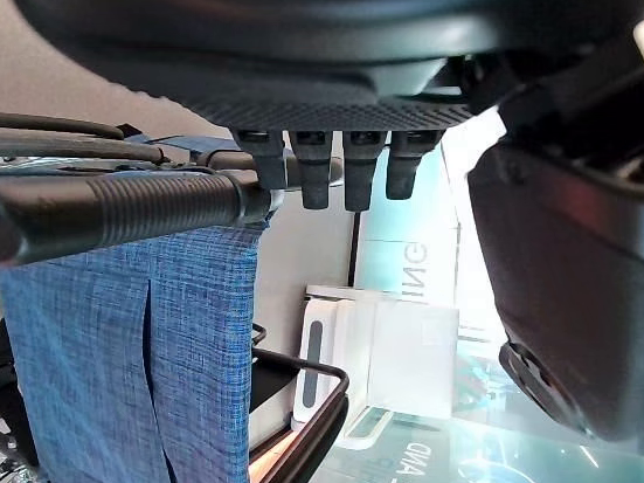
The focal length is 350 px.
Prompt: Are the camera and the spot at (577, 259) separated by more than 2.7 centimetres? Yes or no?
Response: Yes

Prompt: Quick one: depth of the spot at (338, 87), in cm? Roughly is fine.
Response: 6 centimetres

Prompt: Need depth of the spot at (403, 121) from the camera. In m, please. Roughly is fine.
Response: 0.08 metres

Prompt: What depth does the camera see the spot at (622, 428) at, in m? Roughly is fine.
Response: 0.07 metres

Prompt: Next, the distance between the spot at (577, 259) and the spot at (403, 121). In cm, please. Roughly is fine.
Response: 4 centimetres

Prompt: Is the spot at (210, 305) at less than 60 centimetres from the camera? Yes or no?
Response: Yes

